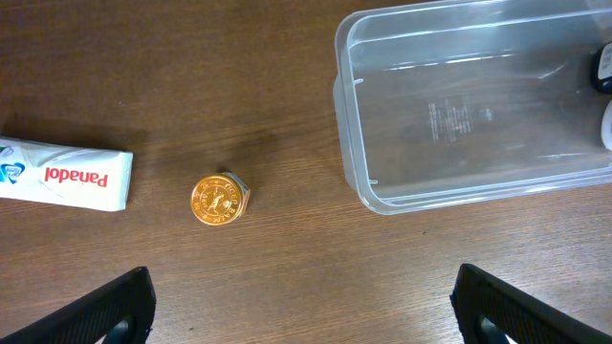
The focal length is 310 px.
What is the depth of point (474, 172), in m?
0.302
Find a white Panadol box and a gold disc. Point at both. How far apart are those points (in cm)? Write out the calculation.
White Panadol box: at (62, 174), depth ≈ 25.2 cm
Gold disc: at (220, 200), depth ≈ 23.6 cm
Difference in the image plane ≈ 13.6 cm
Depth difference = 25.2 - 23.6 = 1.6 cm
Total distance = √(difference in the image plane² + depth difference²) = √(13.6² + 1.6²) = 13.7 cm
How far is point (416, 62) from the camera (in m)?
0.298
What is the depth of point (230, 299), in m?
0.287
